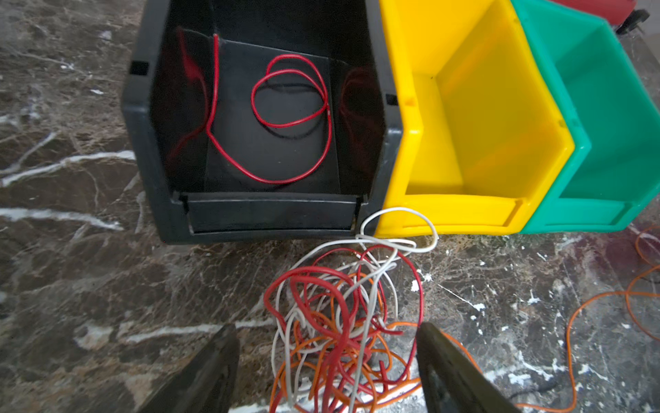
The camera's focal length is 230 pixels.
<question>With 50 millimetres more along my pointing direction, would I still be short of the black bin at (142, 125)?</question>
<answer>No</answer>
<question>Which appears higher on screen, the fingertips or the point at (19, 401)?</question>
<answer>The fingertips</answer>
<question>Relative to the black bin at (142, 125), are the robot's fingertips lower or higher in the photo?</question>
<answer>Lower</answer>
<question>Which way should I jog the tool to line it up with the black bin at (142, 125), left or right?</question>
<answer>Left</answer>
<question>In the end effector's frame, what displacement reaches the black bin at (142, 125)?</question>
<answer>Left by 72 millimetres, up by 74 millimetres and forward by 32 millimetres</answer>
